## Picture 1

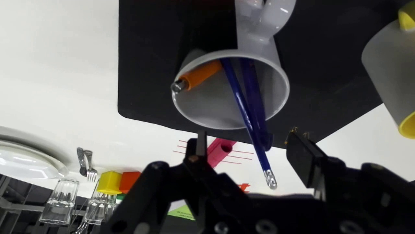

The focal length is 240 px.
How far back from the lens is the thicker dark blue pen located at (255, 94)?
About 7.7 inches
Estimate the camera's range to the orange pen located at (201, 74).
About 6.9 inches
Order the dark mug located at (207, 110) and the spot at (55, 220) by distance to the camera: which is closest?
The dark mug located at (207, 110)
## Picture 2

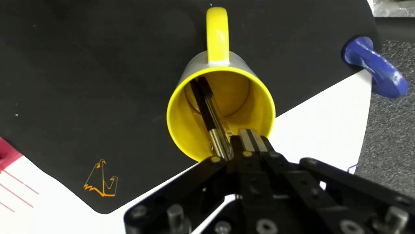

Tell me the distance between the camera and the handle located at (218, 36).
About 6.5 inches
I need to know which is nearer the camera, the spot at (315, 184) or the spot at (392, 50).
The spot at (315, 184)
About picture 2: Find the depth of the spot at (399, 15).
About 22.2 inches
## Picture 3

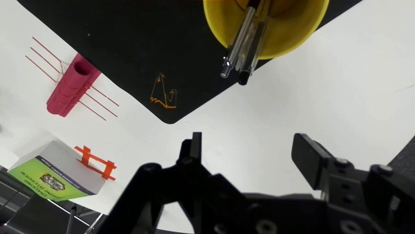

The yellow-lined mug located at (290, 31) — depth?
About 7.7 inches
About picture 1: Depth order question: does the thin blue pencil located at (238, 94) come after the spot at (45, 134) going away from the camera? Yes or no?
No
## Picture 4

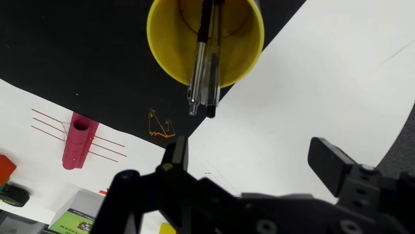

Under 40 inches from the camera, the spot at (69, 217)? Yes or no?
Yes
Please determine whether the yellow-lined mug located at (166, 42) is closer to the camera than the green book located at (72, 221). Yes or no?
Yes
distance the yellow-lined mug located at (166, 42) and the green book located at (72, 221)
About 26.9 inches
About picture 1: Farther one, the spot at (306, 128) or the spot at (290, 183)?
The spot at (290, 183)
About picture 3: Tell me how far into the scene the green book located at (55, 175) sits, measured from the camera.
About 24.1 inches
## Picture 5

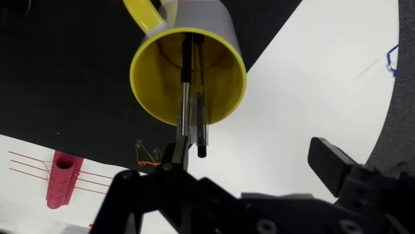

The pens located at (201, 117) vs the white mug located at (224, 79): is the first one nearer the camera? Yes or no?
Yes
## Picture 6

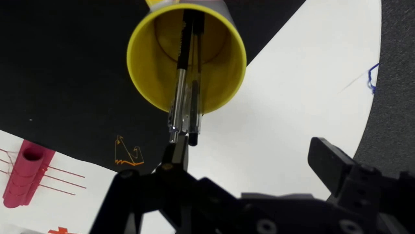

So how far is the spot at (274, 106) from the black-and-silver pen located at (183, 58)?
About 6.7 inches
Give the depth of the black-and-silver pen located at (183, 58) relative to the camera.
About 7.4 inches
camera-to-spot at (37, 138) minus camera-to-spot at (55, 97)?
About 1.8 inches
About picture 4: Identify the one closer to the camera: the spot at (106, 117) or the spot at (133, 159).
The spot at (106, 117)
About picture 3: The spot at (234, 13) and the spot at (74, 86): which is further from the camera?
The spot at (74, 86)
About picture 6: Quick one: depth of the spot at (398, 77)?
About 46.6 inches
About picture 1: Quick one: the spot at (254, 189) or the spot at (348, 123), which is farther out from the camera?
The spot at (254, 189)
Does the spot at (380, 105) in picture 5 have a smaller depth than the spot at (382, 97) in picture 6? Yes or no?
Yes
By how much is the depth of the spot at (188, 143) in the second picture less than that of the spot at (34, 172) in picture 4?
14.9 inches
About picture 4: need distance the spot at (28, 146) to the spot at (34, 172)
About 4.9 inches
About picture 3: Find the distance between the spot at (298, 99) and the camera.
About 12.6 inches
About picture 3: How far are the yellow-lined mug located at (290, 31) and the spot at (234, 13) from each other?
About 2.4 inches
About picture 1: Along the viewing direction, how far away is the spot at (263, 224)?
About 2.8 inches
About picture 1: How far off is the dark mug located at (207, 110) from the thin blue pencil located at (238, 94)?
About 1.4 inches
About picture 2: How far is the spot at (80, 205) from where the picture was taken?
About 14.4 inches
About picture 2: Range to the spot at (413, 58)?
About 32.8 inches
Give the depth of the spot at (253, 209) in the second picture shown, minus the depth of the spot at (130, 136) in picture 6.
-10.3 inches
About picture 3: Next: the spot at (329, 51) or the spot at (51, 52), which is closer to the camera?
The spot at (329, 51)
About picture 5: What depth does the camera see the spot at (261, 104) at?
About 12.4 inches
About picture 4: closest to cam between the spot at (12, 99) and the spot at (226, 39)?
The spot at (226, 39)
